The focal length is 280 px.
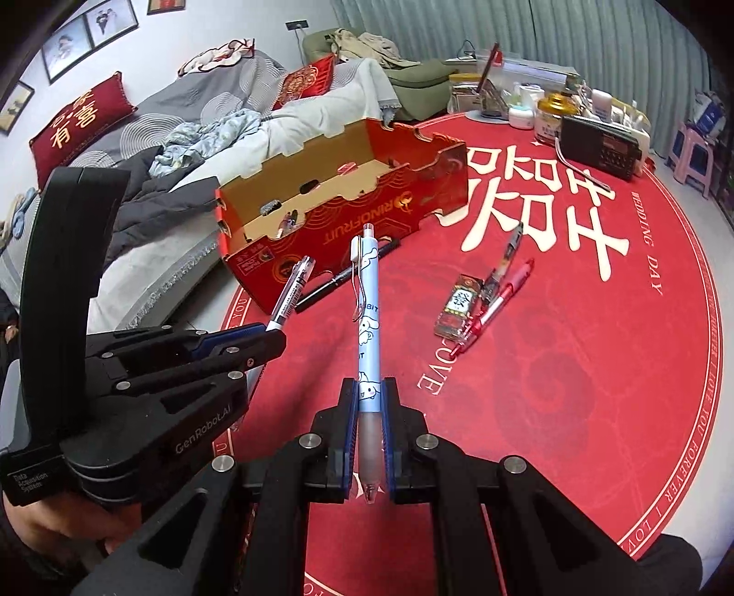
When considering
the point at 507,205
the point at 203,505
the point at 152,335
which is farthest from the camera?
the point at 507,205

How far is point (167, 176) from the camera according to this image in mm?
771

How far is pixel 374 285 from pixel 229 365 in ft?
0.264

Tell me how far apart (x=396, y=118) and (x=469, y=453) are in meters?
1.937

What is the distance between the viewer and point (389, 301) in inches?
10.68

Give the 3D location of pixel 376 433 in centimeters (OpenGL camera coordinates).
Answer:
(0.3, -4.8, -10.6)

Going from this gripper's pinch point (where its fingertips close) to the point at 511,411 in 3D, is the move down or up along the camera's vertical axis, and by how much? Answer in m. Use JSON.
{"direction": "down", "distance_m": 0.036}

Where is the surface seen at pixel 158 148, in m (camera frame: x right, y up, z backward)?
(-0.884, 0.689, -0.776)

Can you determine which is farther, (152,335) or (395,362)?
(395,362)

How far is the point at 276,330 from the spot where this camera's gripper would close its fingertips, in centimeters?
7.9

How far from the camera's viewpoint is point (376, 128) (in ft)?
1.321

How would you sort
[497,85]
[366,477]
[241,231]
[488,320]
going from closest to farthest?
[366,477]
[488,320]
[241,231]
[497,85]

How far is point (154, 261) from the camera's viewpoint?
0.718m

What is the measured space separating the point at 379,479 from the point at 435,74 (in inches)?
89.25

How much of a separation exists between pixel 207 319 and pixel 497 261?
1.058 m

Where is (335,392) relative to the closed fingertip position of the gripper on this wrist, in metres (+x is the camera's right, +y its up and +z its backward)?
(-0.030, -0.029, -0.099)

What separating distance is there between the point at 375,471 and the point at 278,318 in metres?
0.118

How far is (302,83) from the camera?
1.162m

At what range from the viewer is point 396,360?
23.3 cm

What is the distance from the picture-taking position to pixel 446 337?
0.231m

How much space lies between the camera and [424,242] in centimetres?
31.1

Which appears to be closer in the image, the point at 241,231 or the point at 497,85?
the point at 241,231

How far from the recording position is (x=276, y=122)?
960 mm

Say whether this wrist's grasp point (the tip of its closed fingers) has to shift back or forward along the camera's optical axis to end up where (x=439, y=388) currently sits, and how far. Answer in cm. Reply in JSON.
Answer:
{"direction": "forward", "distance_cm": 8.0}

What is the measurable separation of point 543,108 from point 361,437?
0.632m

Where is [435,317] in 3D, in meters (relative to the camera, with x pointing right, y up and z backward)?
(0.058, -0.003, -0.249)

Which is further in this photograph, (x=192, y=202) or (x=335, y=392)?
(x=192, y=202)
